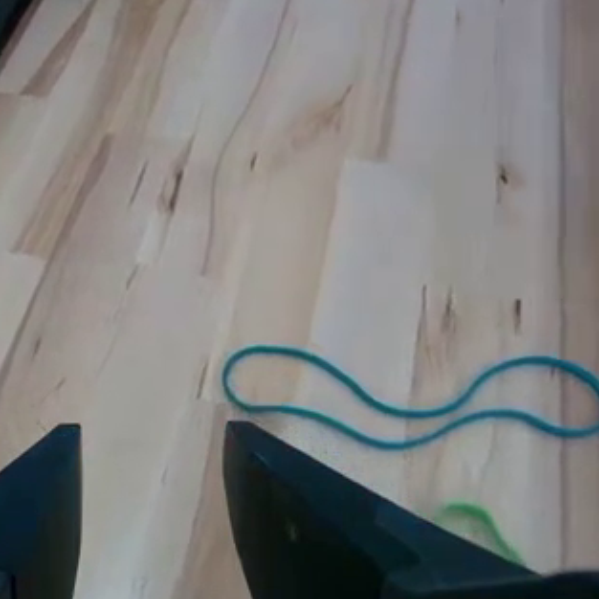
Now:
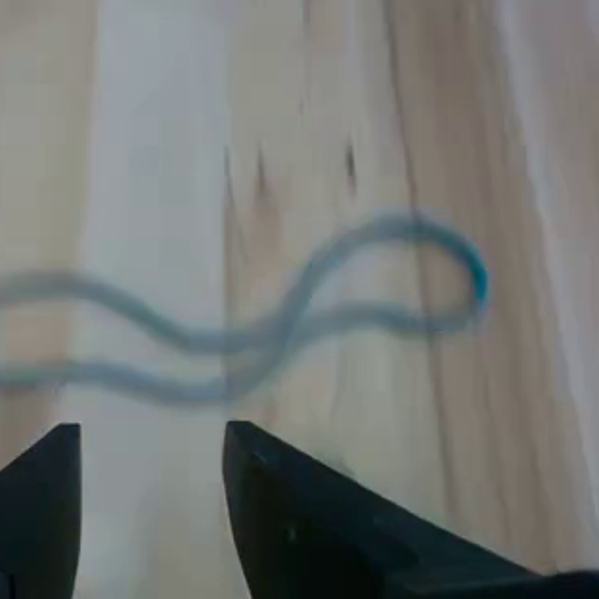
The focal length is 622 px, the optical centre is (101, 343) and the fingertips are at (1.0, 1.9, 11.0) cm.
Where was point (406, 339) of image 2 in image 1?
[544, 437]
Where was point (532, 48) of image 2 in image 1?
out of view
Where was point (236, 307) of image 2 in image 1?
[419, 391]
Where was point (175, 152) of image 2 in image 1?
[386, 279]
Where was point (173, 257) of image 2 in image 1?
[377, 349]
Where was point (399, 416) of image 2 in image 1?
[531, 487]
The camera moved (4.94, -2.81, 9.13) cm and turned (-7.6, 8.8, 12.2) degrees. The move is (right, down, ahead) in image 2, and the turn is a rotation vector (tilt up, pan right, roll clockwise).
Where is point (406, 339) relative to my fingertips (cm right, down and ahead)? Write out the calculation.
Same point in image 1: (544, 437)
Lens distortion: small
With the camera's turn undone = (544, 437) rotated by (7.6, -8.8, -12.2) degrees = (414, 272)
Disparity in y = 272 - 339 = -67 px
Pixels from centre = 272 - 343 = -71 px
Depth = (focal length · move down - pixels from centre · move ahead) / disparity = (622 · (-2.81) - (-71) · 9.13) / (-67) = (-1747.82 - (-648.23)) / (-67) = -1099.59 / (-67) = 16.4 cm
Right of the camera = (x - centre x) · depth / focal length = (406 - 101) · 16.4 / 622 = 8.0 cm
Down from the camera = (y - centre y) · depth / focal length = (339 - 343) · 16.4 / 622 = -0.1 cm
Offset = (right, down, depth) - fingertips = (8.0, -0.1, 16.4) - (1.0, 1.9, 11.0) = (7.0, -2.0, 5.4) cm
Would the fingertips close on that exact spot? no
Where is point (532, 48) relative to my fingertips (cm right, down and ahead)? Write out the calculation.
Same point in image 1: out of view, so can't triangulate
Depth ≈ 19.3 cm
Right of the camera ≈ 13.6 cm
Down from the camera ≈ -9.3 cm
Offset = (right, down, depth) - fingertips = (13.6, -9.3, 19.3) - (1.0, 1.9, 11.0) = (12.6, -11.2, 8.3) cm
Would the fingertips close on that exact spot? no
